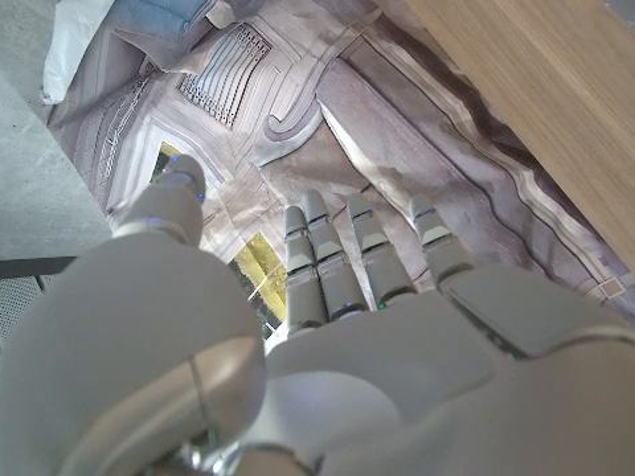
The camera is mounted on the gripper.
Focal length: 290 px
Pixel (x=267, y=249) has a depth from the camera of 547 mm.
Pixel (x=545, y=251) has a depth from the camera of 470 mm.
Pixel (x=103, y=97) has a depth from the camera of 784 mm.
Pixel (x=396, y=138) has a depth from the camera of 516 mm.
